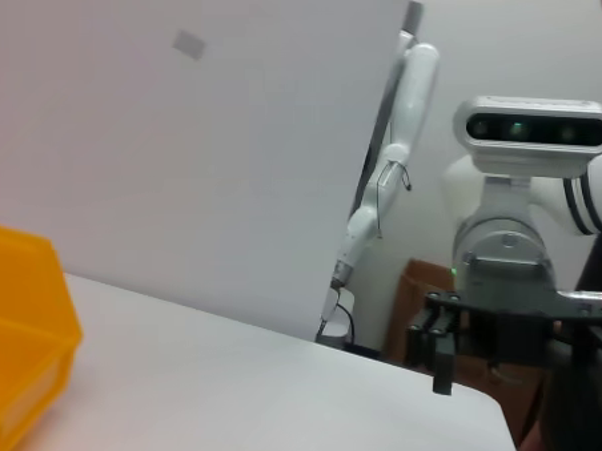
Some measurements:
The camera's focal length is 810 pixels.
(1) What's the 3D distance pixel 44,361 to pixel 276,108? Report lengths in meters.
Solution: 0.394 m.
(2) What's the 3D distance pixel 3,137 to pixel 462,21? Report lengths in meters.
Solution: 2.173 m.
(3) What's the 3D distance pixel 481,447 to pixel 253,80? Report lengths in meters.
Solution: 0.411 m.
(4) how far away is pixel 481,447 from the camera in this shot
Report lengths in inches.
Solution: 27.3 in.
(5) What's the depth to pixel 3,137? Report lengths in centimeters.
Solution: 84.9 cm.
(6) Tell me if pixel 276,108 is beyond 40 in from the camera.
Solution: No.
